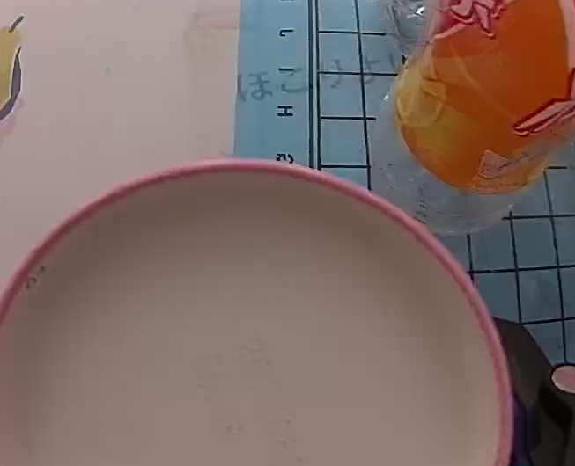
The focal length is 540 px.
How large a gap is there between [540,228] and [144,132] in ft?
0.569

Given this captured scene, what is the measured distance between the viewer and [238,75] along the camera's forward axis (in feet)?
0.756

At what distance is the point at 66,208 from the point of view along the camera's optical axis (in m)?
0.212

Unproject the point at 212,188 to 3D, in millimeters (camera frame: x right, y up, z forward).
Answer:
(-9, 5, 66)

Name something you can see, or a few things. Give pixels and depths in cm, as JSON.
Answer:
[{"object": "pink-rimmed paper cup", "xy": [239, 412], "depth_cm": 6.2}]

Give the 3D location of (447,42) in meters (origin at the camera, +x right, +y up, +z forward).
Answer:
(0.039, 0.044, 0.120)

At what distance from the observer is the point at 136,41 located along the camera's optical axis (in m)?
0.235

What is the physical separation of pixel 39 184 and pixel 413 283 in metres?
0.195

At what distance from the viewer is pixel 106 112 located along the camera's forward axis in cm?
22.4

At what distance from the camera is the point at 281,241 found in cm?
6.5

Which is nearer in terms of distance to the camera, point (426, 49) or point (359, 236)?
point (359, 236)

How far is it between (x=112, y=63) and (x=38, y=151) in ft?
0.175

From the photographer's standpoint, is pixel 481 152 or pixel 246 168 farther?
pixel 481 152

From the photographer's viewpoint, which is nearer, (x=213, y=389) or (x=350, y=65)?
(x=213, y=389)

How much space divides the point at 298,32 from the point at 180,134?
0.240ft

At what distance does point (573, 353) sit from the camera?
7.88 inches

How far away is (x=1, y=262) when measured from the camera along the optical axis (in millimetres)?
205

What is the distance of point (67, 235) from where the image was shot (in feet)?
0.215
